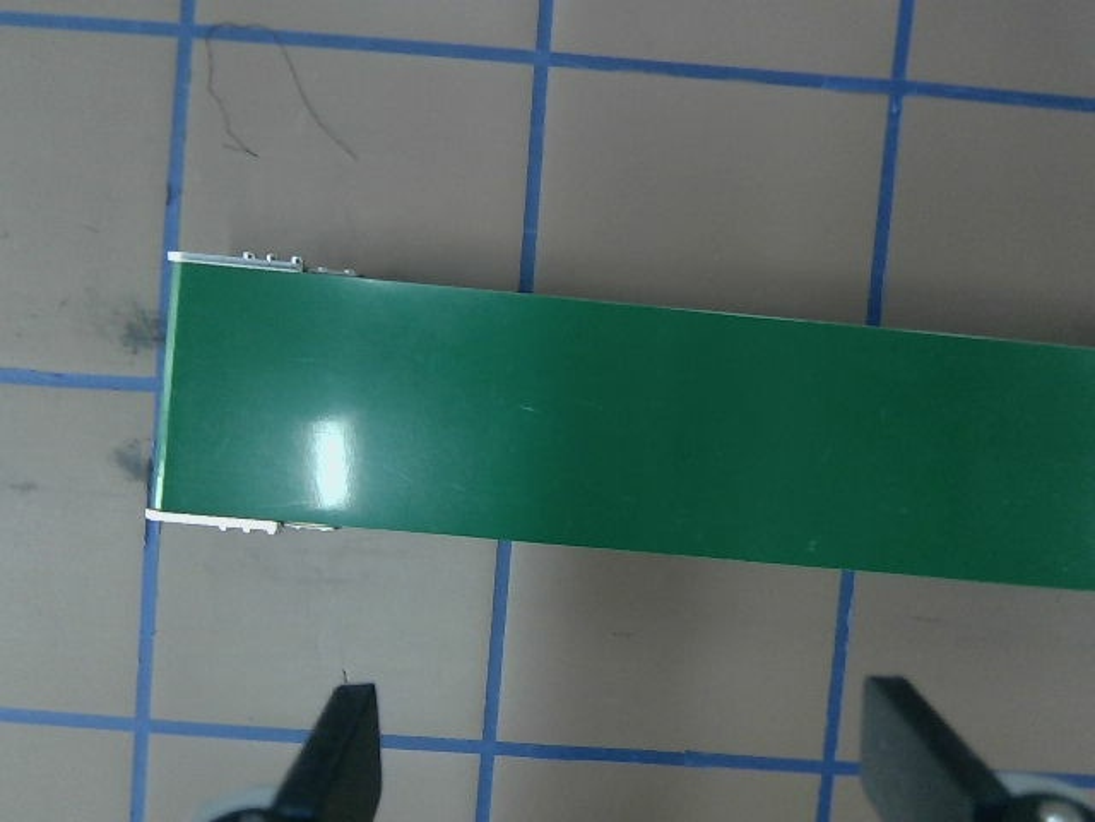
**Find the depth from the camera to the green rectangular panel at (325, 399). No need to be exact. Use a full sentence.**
The estimated depth of the green rectangular panel at (325, 399) from the camera is 46 cm.

